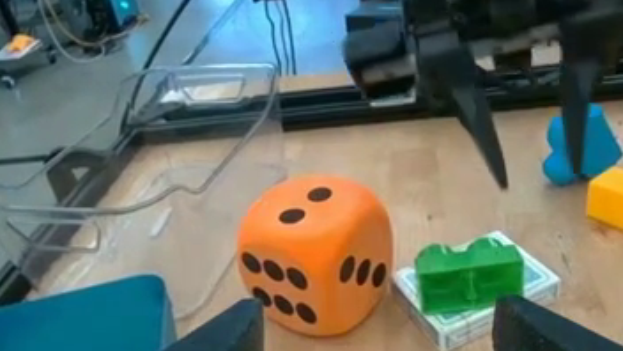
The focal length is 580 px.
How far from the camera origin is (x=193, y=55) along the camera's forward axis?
356.0 cm

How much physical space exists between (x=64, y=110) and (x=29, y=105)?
36.7 centimetres

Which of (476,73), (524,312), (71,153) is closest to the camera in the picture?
(524,312)

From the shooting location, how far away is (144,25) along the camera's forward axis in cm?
470.3

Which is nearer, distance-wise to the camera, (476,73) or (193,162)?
(476,73)

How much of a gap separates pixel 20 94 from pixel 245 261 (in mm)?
3931

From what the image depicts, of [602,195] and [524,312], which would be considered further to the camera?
[602,195]

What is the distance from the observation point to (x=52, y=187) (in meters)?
0.592

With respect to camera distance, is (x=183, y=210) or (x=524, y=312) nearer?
(x=524, y=312)

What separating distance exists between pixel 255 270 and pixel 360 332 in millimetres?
81

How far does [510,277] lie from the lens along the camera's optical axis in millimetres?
342

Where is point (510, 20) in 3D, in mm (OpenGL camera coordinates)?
(105, 81, -304)

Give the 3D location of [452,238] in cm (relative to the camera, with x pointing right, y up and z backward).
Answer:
(11.0, -4.9, -44.4)

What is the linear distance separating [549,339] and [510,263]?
27.0cm

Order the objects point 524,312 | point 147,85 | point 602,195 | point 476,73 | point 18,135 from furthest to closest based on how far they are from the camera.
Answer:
point 18,135, point 147,85, point 602,195, point 476,73, point 524,312

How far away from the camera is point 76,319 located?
1.178 ft

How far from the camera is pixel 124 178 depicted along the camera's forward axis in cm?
62.8

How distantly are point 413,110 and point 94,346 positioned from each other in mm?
411

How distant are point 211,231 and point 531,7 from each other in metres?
0.270

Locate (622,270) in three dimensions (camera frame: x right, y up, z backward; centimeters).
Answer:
(21.2, -6.4, -38.0)

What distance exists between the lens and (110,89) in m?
3.593

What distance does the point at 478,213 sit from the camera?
46.6 centimetres

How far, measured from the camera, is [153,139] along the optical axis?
68.6cm
